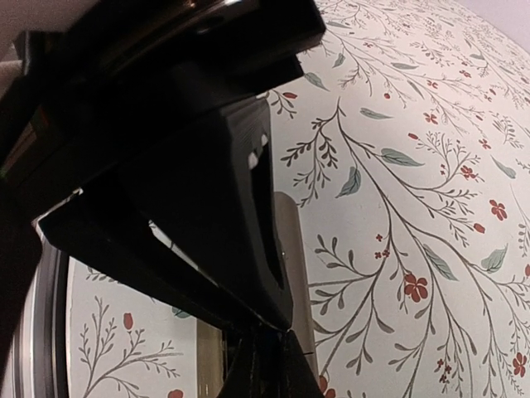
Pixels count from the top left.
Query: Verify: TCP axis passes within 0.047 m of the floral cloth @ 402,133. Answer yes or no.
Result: No.
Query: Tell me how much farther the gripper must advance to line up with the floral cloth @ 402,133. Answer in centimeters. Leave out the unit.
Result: 13.0
